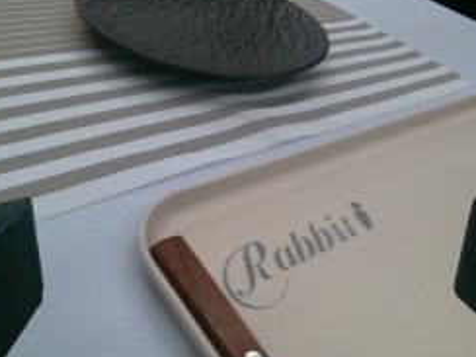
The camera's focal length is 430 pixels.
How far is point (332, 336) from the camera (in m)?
0.17
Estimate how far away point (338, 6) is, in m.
0.50
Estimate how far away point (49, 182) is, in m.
0.21
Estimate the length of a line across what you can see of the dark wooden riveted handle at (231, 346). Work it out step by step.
Actual size ≈ 1.3 cm
Edges: (221, 354), (250, 333)
Apparent size = sqrt((250 - 221)^2 + (354 - 333)^2) = 36 px
